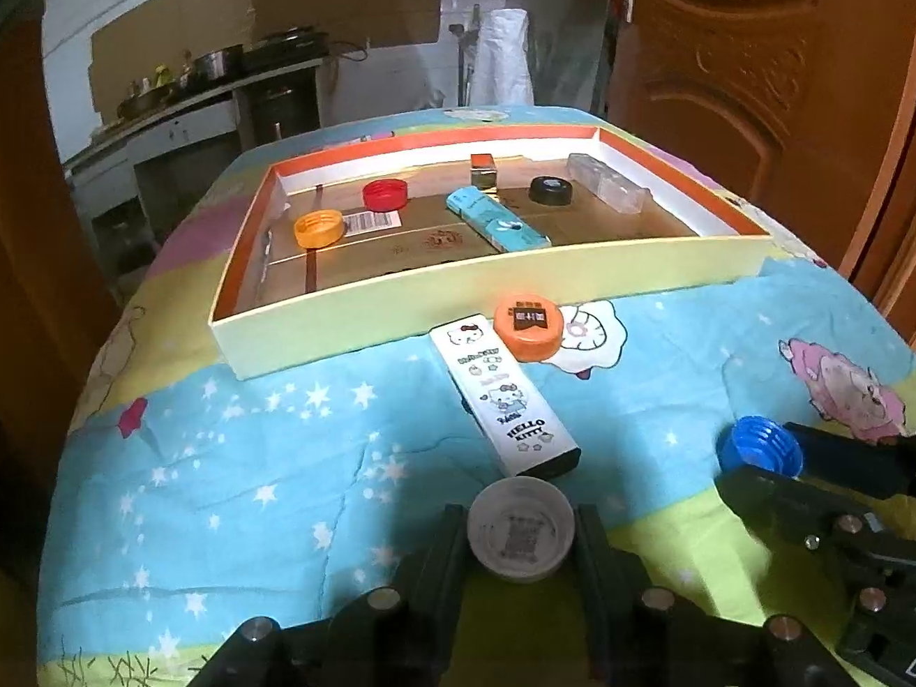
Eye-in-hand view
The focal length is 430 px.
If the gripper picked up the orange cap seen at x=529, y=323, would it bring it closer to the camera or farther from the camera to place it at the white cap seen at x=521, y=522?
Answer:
closer
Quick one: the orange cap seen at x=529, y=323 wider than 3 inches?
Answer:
no
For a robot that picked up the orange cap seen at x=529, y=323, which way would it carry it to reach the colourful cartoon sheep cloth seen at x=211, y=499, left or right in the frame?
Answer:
left
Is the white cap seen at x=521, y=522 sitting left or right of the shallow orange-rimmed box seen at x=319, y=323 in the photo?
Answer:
right
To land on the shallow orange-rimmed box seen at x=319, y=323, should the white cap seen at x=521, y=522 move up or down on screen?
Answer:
up
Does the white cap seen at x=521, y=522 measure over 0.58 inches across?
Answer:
yes
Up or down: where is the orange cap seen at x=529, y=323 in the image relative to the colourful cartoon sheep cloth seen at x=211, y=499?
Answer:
up
